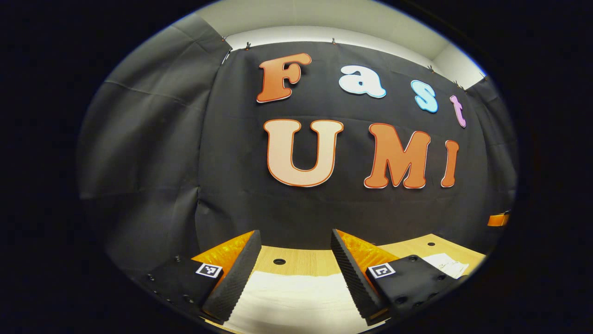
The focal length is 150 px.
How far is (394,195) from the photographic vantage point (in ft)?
1.981

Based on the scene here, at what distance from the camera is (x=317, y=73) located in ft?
1.861

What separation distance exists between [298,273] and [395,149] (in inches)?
28.77

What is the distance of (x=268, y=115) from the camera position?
607 mm

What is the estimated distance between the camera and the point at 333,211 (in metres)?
0.625

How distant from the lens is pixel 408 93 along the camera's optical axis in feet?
1.769

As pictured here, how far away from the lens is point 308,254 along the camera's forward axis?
600 mm

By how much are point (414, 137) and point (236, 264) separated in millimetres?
846

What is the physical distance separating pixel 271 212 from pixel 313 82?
2.320 feet

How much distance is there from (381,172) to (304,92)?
0.538 meters

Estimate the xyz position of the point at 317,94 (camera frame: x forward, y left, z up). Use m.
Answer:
(0.577, -0.097, 0.385)

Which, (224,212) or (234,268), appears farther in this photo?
(224,212)

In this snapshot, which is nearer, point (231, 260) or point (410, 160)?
point (231, 260)

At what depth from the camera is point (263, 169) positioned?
63.0 centimetres

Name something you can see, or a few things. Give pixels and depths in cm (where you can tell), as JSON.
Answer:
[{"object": "paper", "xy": [447, 265]}, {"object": "wooden table", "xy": [301, 260], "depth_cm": 54.2}, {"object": "white trousers", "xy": [296, 297]}]

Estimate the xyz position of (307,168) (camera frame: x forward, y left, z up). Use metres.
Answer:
(0.613, -0.048, 0.014)

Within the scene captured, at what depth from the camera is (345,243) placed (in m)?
0.113
